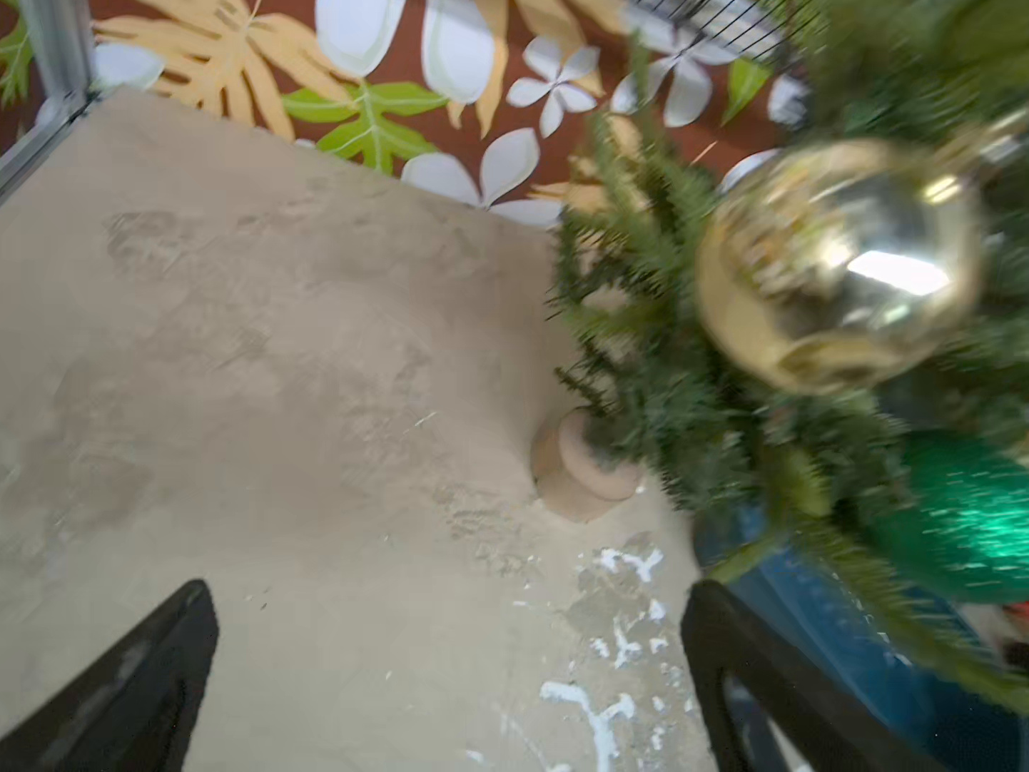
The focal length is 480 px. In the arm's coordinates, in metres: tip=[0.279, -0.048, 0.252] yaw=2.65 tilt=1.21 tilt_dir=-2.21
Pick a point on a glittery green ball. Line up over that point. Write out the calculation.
Glittery green ball: pixel (980, 541)
Where the gripper would land: (299, 722)
Gap right in the image ~ 0.184 m
Gap up in the image ~ 0.032 m
Image right, in the arm's axes = (cos(yaw), sin(yaw)) = (cos(2.65), sin(2.65)) = (-0.882, 0.472)
Image up, in the arm's axes = (-sin(yaw), cos(yaw)) = (-0.472, -0.882)
Move = gap right * image right + gap up * image up = 0.184 * (-0.882, 0.472) + 0.032 * (-0.472, -0.882) = (-0.177, 0.059) m
Target = tip + move = (0.279, -0.048) + (-0.177, 0.059) = (0.102, 0.011) m
Length of the move = sqrt((-0.177)**2 + 0.059**2) = 0.187 m
Already lined up (within 0.02 m)? 0.187 >= 0.02, so no
